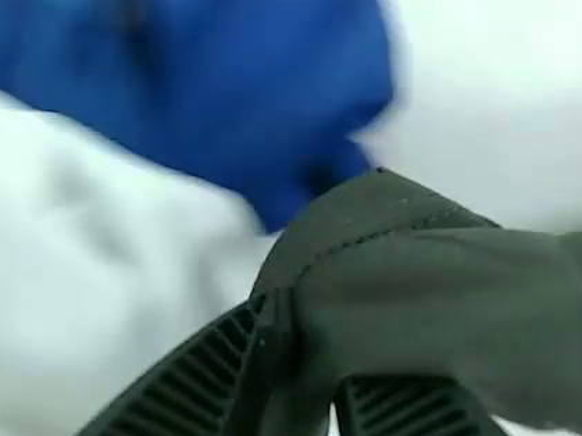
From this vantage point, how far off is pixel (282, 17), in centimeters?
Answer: about 17.3 cm
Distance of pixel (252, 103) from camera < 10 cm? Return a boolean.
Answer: false
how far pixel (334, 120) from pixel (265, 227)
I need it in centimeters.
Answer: about 3.7 cm
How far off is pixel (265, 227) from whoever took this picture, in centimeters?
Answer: about 18.1 cm
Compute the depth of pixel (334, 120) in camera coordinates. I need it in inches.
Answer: about 7.1 in
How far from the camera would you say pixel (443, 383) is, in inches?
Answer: about 3.6 in
